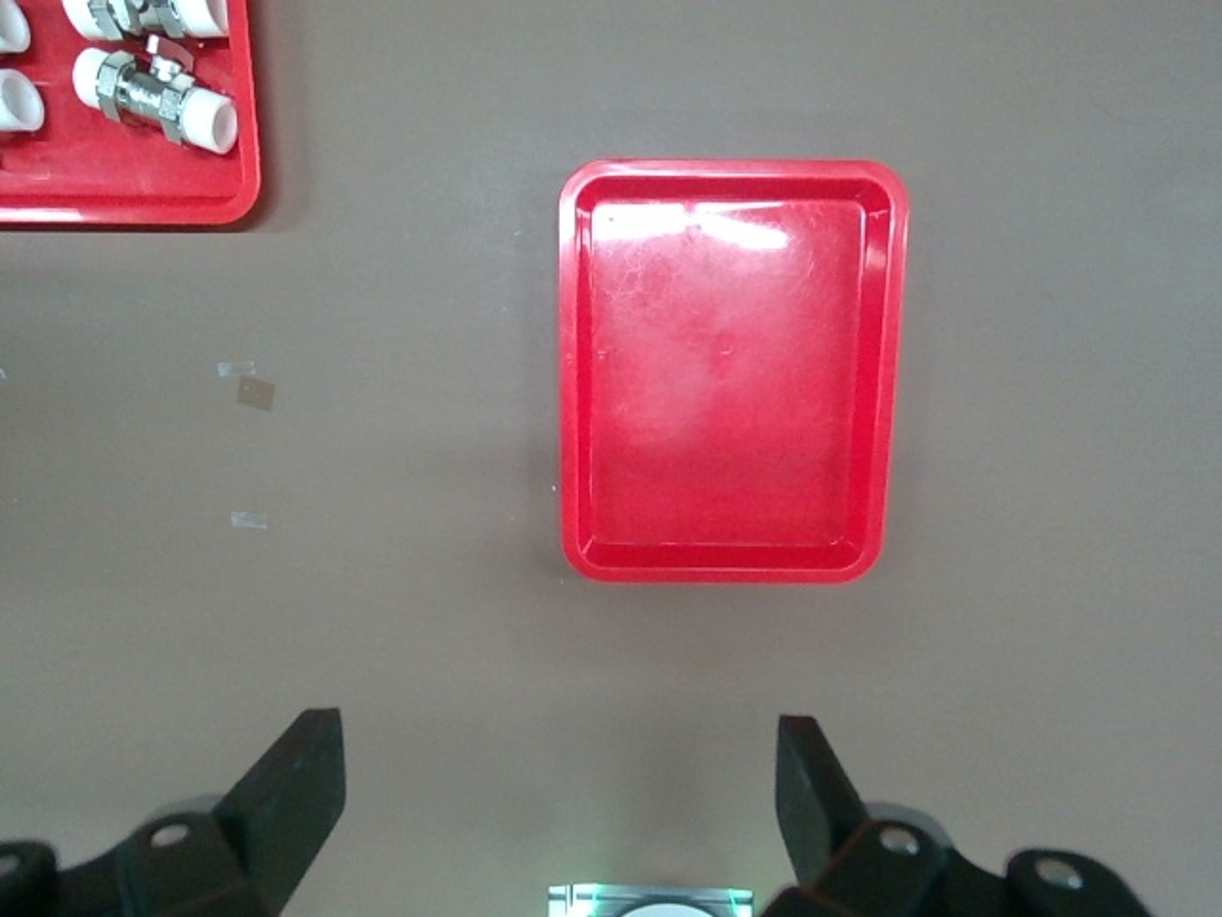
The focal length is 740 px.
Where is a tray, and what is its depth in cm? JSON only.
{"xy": [732, 291], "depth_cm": 59.3}
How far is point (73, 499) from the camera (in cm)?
63.5
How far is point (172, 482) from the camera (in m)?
0.631
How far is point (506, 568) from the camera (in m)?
0.644
